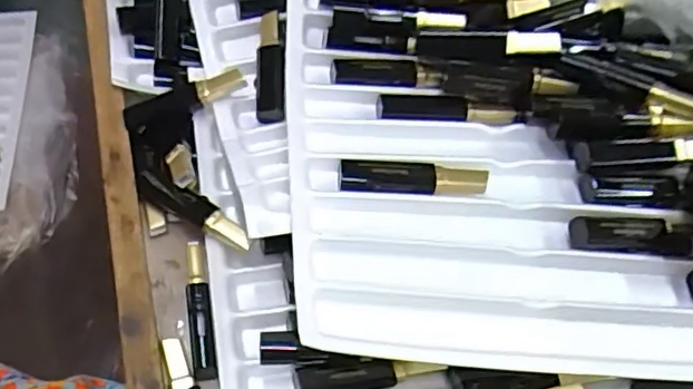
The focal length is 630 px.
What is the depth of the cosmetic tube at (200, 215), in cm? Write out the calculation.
Edges: (136, 181), (248, 238)
True span ≈ 7.7 cm
Apparent span = √((248 − 136)² + (238 − 181)²) = 126 px
Depth = focal length × true span ÷ apparent span = 630 × 7.7 ÷ 126 = 38.5 cm
